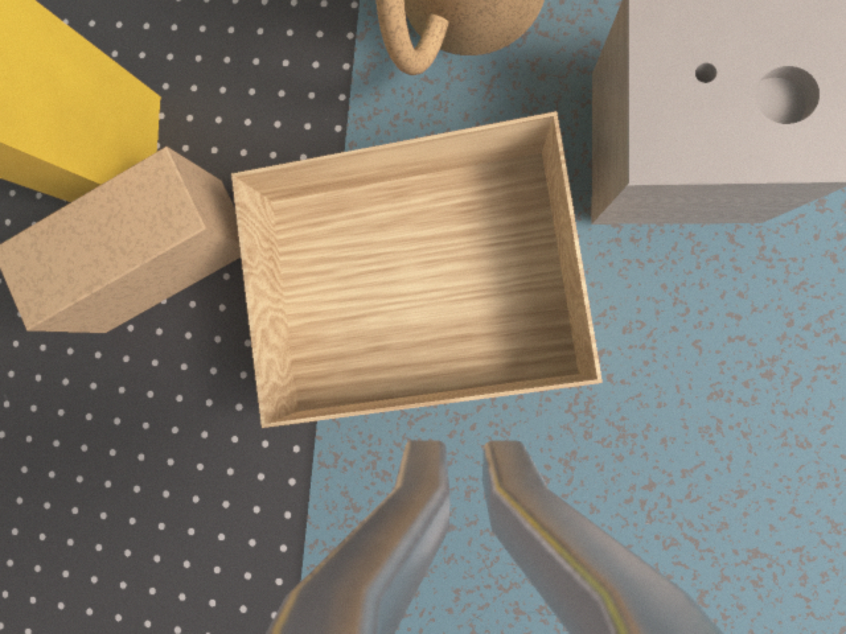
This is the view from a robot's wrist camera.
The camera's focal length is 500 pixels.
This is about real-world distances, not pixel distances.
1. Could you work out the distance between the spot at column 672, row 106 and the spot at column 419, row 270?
5.0 inches
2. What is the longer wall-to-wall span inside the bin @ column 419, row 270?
5.5 inches
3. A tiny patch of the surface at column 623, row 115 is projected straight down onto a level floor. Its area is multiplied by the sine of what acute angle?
2°
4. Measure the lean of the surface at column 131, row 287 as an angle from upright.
0°
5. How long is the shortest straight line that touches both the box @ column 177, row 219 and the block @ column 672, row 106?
6.8 inches
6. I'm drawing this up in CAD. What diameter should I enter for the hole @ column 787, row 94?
0.8 inches
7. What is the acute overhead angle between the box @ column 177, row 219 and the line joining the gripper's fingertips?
28°
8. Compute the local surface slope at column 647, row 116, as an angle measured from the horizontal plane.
0°
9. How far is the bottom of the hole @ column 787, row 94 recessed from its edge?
0.3 inches
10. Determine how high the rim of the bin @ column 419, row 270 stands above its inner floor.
1.6 inches
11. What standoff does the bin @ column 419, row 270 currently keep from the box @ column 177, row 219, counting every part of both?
0.5 inches
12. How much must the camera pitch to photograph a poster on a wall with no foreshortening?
83°
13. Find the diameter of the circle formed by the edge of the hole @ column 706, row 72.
0.3 inches
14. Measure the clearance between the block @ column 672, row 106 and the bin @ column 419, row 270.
0.7 inches
